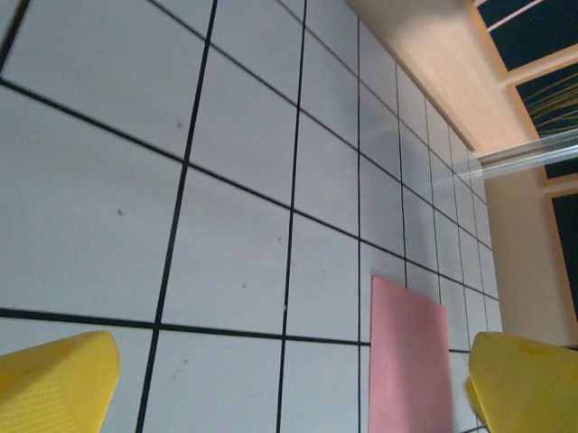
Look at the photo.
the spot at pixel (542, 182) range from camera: 765 mm
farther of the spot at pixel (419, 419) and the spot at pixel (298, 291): The spot at pixel (419, 419)
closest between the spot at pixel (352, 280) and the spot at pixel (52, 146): The spot at pixel (52, 146)
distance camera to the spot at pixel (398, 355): 374 mm
